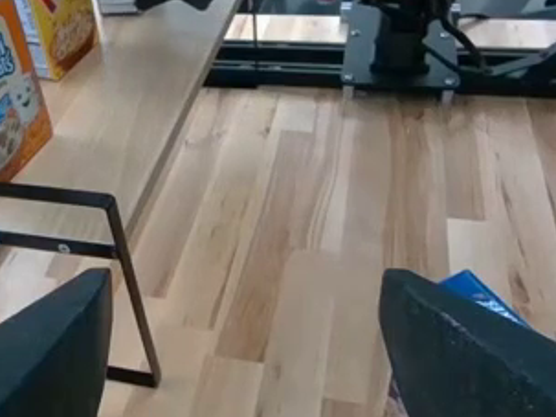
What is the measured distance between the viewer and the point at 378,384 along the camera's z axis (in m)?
0.431

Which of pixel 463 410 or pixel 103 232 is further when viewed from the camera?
pixel 103 232

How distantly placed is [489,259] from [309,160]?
0.642ft

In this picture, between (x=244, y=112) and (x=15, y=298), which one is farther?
(x=244, y=112)

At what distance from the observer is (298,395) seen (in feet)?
1.392

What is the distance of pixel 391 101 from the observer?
0.691 meters

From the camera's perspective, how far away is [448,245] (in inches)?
20.83

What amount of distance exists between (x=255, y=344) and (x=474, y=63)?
44.3 cm

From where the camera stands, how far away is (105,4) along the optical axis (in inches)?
21.06

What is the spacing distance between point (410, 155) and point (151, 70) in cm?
28.3

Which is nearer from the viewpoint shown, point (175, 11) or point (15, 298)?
point (15, 298)

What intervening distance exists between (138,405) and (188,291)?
10.6cm

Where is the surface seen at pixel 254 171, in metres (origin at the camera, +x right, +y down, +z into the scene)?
(-0.026, -0.038, 0.606)

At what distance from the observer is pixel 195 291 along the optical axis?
0.493 metres

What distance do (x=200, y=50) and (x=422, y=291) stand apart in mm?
428

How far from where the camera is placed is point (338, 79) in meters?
0.709

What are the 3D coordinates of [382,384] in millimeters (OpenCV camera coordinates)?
(71, 123, 431)

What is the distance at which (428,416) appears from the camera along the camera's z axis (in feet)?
0.305

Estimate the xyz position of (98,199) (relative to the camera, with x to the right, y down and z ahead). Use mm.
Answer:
(-96, -5, 308)

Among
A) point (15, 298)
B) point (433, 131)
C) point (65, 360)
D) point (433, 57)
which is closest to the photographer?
point (65, 360)

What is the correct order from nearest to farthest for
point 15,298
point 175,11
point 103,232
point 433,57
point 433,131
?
point 103,232 < point 15,298 < point 175,11 < point 433,131 < point 433,57

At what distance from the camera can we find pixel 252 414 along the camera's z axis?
413 millimetres

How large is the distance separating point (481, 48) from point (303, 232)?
36.1 cm
